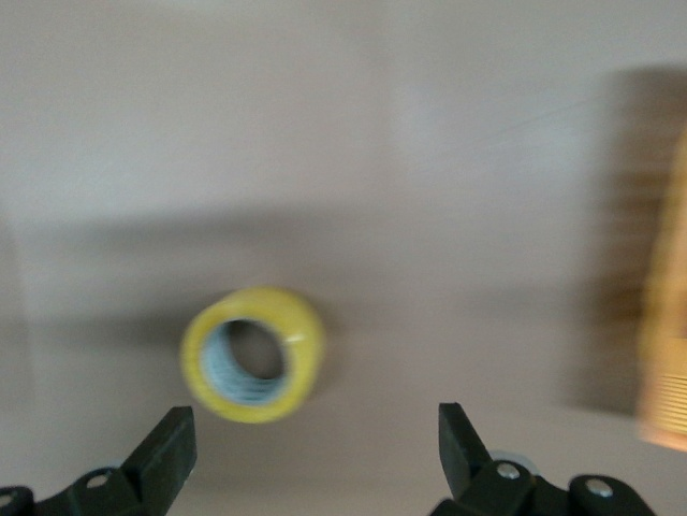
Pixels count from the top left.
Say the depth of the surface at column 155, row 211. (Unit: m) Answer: 0.381 m
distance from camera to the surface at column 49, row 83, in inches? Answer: 14.8 in
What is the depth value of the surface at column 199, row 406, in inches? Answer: 16.1 in
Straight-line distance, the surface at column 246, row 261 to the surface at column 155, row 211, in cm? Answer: 9.7 cm
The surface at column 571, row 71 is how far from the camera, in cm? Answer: 32.2 cm
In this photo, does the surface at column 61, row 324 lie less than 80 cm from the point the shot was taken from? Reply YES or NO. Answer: YES
